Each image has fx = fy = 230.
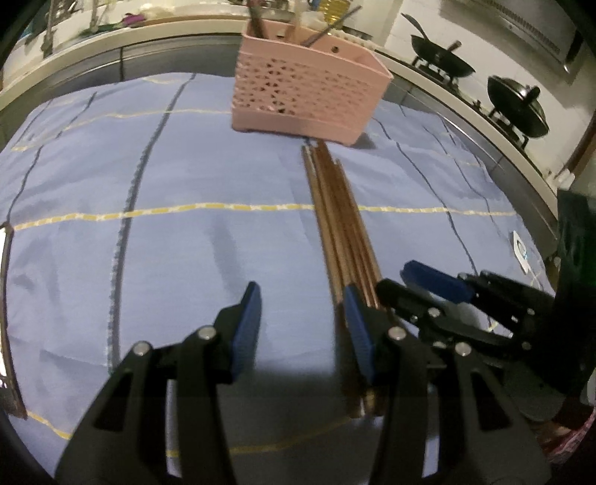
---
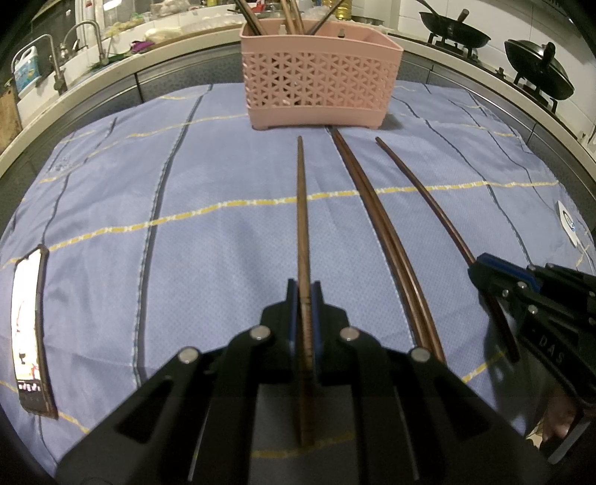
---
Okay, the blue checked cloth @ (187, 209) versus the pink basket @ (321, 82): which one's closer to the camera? the blue checked cloth
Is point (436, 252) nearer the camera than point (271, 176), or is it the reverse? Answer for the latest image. point (436, 252)
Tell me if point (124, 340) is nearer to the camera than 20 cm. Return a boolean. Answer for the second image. true
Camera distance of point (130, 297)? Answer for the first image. ~10.2 cm
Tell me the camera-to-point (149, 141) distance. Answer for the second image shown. ~20.9 cm
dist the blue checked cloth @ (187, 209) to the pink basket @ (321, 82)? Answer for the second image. ~16.9 cm
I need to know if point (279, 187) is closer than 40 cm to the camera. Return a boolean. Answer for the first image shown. true
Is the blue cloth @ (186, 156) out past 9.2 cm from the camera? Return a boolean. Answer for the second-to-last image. true
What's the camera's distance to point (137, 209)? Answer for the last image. ~15.1 cm
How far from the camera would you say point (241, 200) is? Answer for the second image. ~16.1 cm
